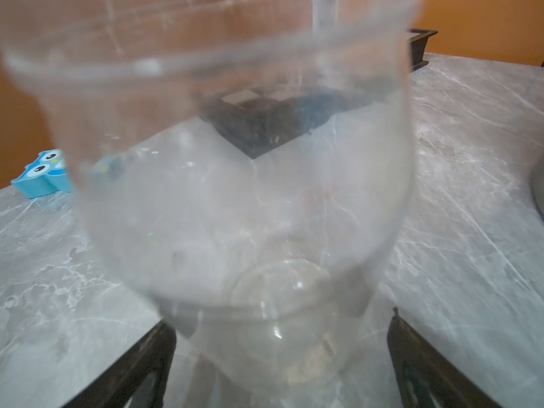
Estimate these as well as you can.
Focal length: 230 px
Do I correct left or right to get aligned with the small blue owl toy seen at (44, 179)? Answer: The small blue owl toy seen at (44, 179)? left.
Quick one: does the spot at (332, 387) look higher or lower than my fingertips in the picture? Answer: The spot at (332, 387) is lower in the picture.
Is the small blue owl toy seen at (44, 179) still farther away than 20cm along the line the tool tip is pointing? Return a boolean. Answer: False
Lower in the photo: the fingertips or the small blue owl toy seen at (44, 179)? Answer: In the photo, the fingertips appear lower than the small blue owl toy seen at (44, 179).
